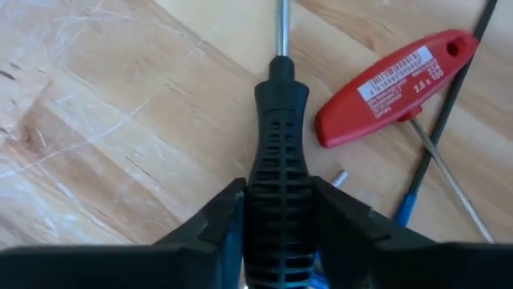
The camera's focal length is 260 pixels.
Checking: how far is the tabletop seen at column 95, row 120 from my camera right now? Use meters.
0.118
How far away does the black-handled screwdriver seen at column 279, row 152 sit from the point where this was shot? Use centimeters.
9.7
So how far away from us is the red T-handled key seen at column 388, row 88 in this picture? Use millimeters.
106
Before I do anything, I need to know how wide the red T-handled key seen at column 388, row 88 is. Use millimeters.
27
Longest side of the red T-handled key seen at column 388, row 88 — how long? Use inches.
3.0
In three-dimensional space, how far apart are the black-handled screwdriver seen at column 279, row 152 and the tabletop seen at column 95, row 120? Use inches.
3.4
